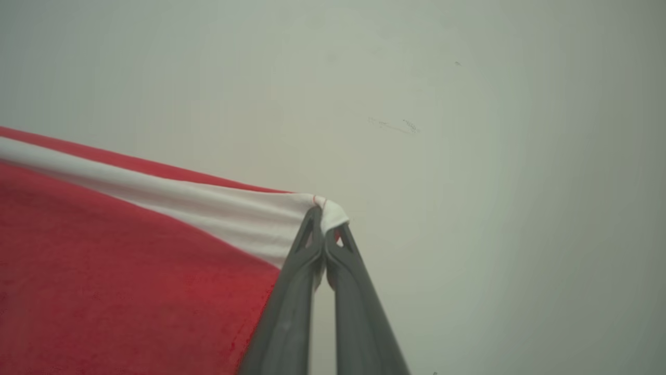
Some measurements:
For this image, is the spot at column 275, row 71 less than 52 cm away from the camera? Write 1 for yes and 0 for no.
1

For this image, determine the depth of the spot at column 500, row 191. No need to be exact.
The camera is 39 cm from the spot at column 500, row 191.

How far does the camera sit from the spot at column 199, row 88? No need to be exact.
The spot at column 199, row 88 sits about 42 cm away.

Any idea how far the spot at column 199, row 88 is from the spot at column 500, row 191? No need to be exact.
Around 52 cm, point to point.

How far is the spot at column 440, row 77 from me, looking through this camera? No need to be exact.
It's roughly 38 cm from the lens.

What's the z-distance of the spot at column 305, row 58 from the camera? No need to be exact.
Roughly 38 cm.

